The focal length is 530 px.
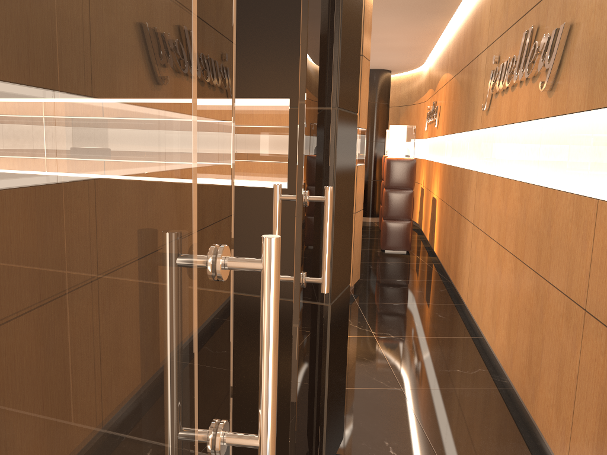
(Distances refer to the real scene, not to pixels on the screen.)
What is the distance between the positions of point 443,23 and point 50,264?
751 centimetres

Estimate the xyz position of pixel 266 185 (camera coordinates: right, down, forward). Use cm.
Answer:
(-17, -19, 242)

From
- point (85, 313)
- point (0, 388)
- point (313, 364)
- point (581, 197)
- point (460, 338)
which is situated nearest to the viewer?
point (0, 388)

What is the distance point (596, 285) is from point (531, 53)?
1.70 meters

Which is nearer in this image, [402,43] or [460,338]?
[460,338]

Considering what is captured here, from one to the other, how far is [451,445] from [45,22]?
3.14 meters

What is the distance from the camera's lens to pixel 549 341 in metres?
2.87

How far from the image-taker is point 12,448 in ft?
0.94

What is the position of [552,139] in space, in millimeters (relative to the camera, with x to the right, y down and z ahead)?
(1423, -504, 3008)

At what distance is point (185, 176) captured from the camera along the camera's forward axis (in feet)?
1.75

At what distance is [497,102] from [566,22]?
163cm

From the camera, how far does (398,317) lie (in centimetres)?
517

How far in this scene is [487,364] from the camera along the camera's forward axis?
4.11 meters

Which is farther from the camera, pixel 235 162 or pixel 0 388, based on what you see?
pixel 235 162

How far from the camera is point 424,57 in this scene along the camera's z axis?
31.8 ft

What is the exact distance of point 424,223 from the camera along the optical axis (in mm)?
9815

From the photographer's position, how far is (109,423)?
40 centimetres

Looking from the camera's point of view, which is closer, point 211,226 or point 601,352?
point 211,226

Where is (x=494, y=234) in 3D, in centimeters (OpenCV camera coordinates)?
(155, 6, 427)

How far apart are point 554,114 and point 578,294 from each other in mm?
1073

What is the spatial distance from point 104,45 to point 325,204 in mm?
1175

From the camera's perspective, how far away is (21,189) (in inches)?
11.2

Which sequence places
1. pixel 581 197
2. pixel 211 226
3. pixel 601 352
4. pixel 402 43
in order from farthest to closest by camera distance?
pixel 402 43
pixel 581 197
pixel 601 352
pixel 211 226
